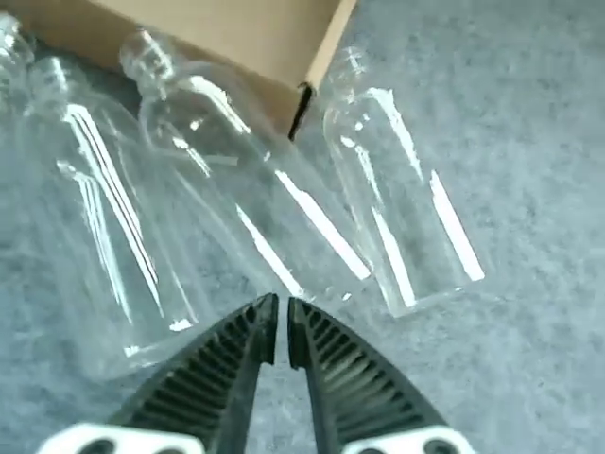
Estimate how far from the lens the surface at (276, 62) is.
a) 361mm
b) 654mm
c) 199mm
c) 199mm
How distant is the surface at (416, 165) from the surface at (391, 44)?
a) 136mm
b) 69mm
b) 69mm
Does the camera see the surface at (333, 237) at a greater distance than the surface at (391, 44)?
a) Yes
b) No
b) No
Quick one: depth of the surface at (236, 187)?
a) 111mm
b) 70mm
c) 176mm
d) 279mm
c) 176mm
